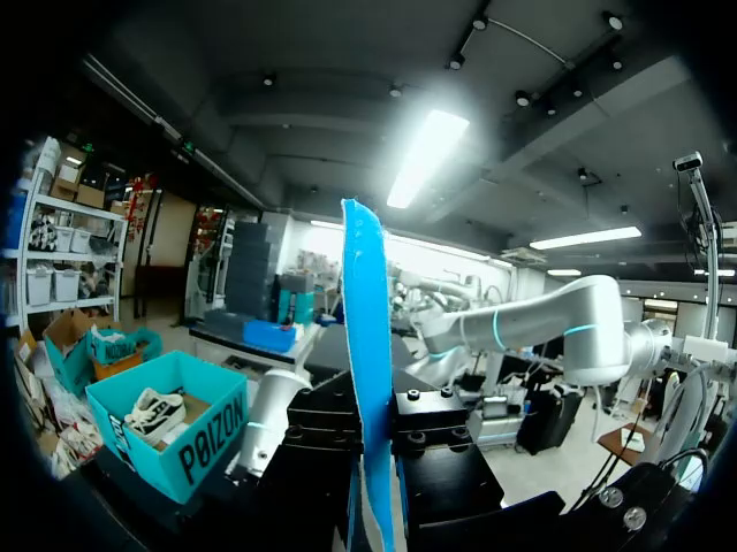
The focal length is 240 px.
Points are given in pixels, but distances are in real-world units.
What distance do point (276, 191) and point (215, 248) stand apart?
1603 mm

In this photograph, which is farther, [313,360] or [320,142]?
[320,142]

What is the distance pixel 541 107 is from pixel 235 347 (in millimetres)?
2839

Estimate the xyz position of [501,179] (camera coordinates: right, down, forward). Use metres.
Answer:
(1.330, -1.089, 2.160)

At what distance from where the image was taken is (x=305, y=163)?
3321 mm

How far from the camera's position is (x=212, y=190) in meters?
3.419

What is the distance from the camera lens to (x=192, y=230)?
3.116 metres

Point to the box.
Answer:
(156, 407)

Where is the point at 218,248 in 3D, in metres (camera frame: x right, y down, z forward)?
(-2.558, -0.554, 3.343)

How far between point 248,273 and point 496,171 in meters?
2.435

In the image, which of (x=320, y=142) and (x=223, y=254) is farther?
(x=223, y=254)

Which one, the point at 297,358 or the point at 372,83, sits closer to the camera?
the point at 297,358

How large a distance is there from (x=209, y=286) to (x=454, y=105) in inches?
161.22

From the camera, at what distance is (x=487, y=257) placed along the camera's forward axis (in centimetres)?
454.8

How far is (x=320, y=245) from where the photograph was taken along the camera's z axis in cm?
460.0

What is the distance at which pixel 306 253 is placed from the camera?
14.864 feet

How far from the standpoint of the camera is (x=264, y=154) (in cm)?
329.4

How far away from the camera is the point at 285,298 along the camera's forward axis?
183.5cm
